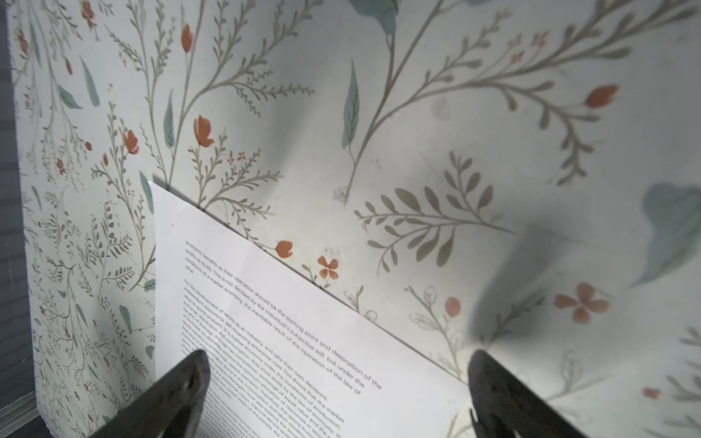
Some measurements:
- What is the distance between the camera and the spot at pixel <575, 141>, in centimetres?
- Somewhere near 7.6 centimetres.
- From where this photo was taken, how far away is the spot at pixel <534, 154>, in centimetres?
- Close to 8.1 centimetres.
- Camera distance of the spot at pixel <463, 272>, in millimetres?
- I'd estimate 99 millimetres.
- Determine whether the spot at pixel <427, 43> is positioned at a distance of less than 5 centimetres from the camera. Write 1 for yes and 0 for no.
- 0
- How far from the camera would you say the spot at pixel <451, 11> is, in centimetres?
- About 8.0 centimetres.
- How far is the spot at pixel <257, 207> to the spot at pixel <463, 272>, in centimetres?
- Approximately 10.0 centimetres.
